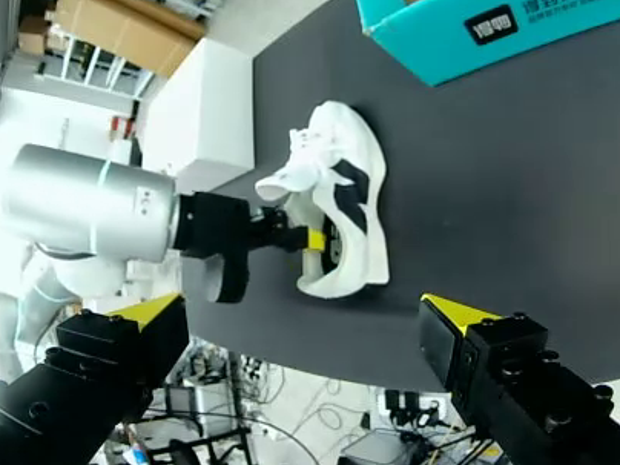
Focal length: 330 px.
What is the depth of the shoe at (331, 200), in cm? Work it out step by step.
Physical size ~ 23.0 cm
Edges: (301, 131), (368, 282)
Size in pixels = sqrt((368 - 301)**2 + (282 - 131)**2) = 165 px
Distance from the camera = focal length * physical size / size in pixels = 330 * 23.0 / 165 = 46.0 cm
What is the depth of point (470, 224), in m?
0.354
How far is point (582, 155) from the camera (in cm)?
26.1
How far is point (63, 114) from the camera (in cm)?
401.6
